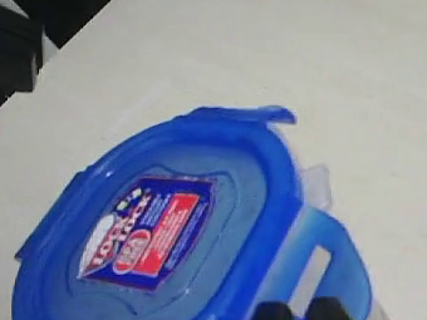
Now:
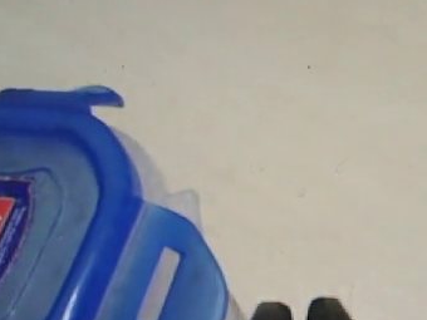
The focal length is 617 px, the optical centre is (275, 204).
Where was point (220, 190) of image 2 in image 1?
[354, 194]
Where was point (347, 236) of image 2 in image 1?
out of view
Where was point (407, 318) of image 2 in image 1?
out of view
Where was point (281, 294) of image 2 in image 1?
[413, 290]
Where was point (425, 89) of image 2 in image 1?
out of view
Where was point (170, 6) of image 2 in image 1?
[309, 30]
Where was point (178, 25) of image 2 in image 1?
[316, 46]
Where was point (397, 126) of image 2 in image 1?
out of view
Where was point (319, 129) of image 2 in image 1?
out of view
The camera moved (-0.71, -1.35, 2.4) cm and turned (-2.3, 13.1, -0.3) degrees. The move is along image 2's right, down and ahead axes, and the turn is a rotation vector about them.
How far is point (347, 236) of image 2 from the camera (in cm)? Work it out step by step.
In image 1: out of view, so can't triangulate
Depth ~ 33.3 cm
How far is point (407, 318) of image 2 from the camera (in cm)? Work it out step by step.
In image 1: out of view, so can't triangulate
Depth ~ 30.0 cm
